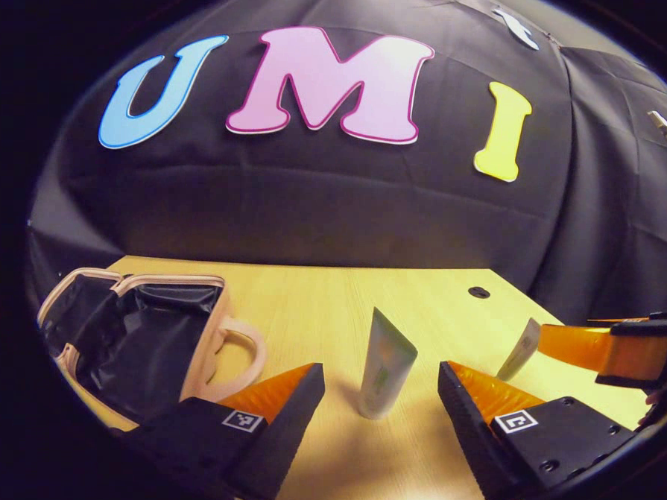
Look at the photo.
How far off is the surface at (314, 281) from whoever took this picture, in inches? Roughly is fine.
approximately 19 inches
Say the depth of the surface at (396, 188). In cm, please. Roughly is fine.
approximately 45 centimeters
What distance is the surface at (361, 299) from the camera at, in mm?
approximately 436 millimeters
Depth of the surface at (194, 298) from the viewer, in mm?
approximately 349 millimeters
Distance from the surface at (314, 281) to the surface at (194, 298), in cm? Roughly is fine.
approximately 25 centimeters
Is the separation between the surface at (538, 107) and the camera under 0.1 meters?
no
